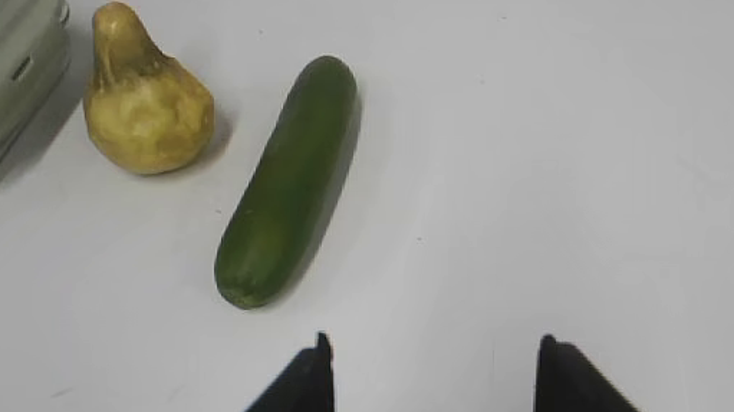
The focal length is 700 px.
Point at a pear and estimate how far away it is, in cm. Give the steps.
Location: (145, 104)
Endpoints: (89, 138), (174, 59)
Size in pixels = sqrt((174 - 89)^2 + (138 - 59)^2) = 116 px
Actual size: about 6.1 cm
Distance = focal length * actual size / size in pixels = 700 * 6.1 / 116 = 36.8 cm
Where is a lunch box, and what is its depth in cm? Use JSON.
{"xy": [12, 46], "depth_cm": 37.6}
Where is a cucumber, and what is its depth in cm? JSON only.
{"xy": [285, 183], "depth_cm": 36.5}
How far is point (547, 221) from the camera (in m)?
0.416
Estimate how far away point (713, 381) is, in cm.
36.7
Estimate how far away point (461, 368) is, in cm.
35.9
